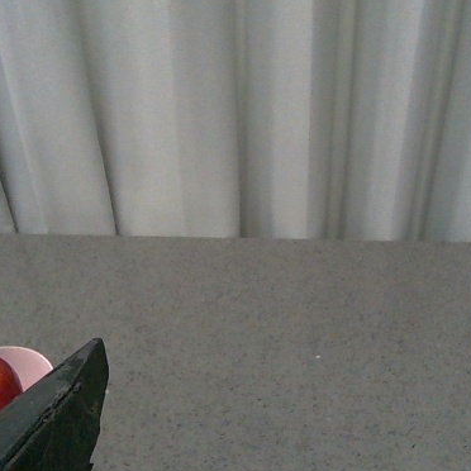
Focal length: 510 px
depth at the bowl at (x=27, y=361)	44.5 cm
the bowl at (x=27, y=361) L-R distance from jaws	Left 21.8 cm
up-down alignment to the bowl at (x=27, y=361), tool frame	Down 24.8 cm
